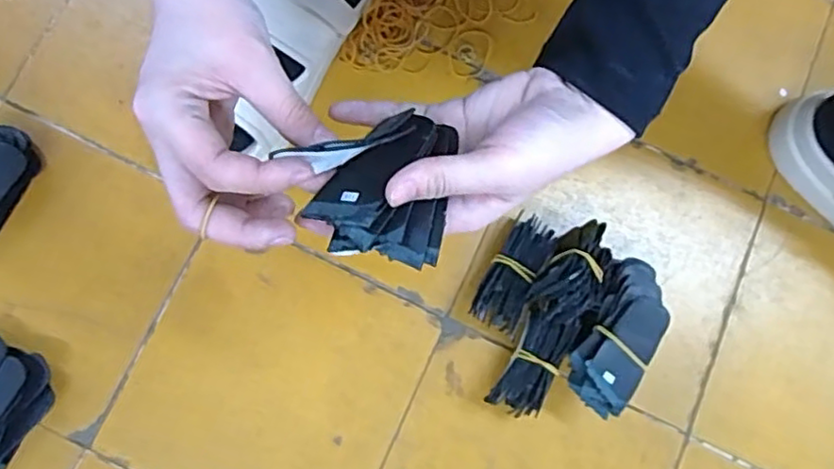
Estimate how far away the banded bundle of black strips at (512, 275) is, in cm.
50.5
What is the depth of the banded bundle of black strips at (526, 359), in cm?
48.7
